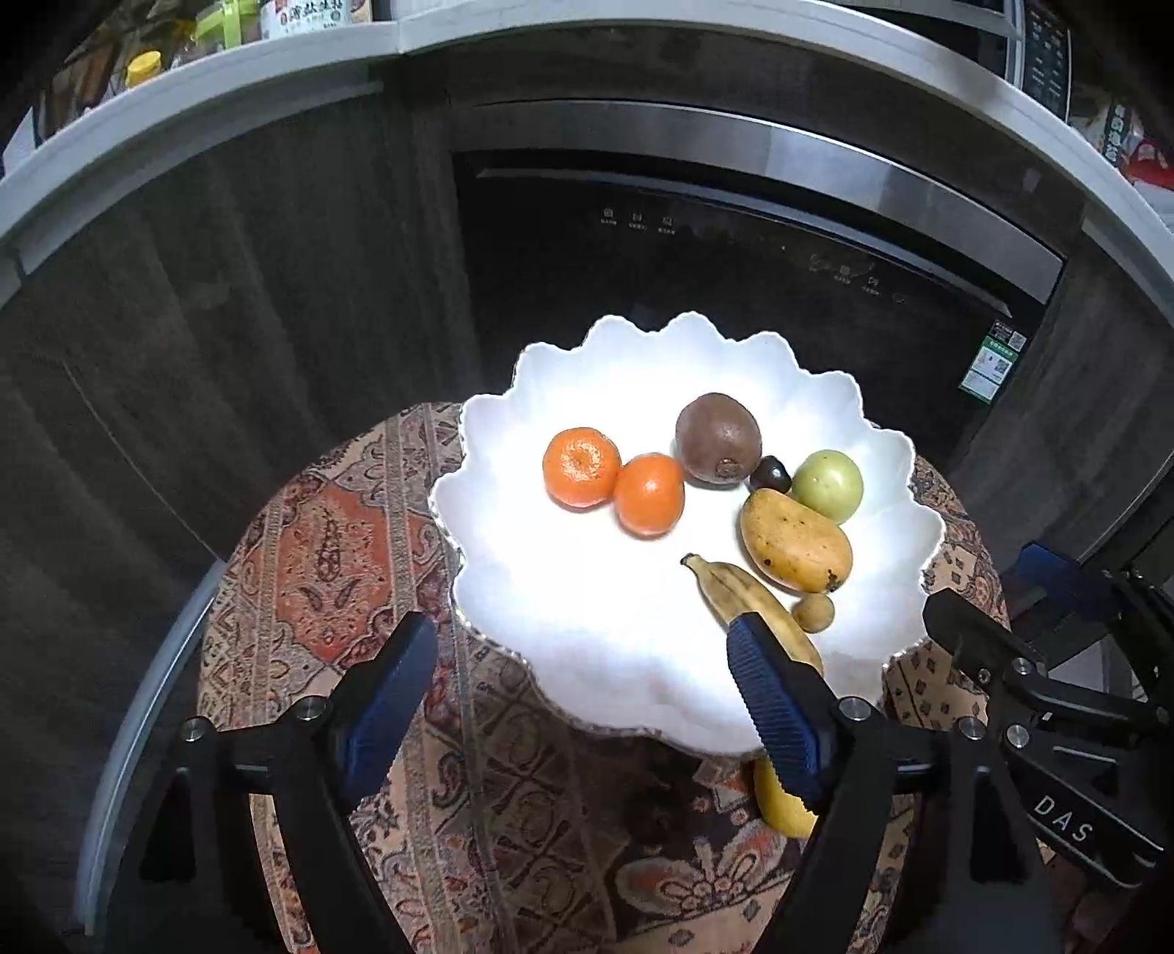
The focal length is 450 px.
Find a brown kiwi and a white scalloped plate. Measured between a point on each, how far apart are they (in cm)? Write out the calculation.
Brown kiwi: pixel (717, 437), depth ≈ 26.1 cm
White scalloped plate: pixel (608, 368), depth ≈ 30.7 cm
Offset across the image ≈ 8.3 cm
Depth offset = 30.7 − 26.1 = 4.6 cm
Total distance = √(offset across the image² + depth offset²) = √(8.3² + 4.6²) = 9.5 cm
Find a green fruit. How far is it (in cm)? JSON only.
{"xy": [827, 483], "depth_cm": 24.1}
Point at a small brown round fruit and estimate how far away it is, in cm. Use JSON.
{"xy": [814, 613], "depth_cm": 21.9}
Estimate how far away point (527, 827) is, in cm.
17.8
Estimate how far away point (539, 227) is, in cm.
39.4
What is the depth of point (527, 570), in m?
0.25
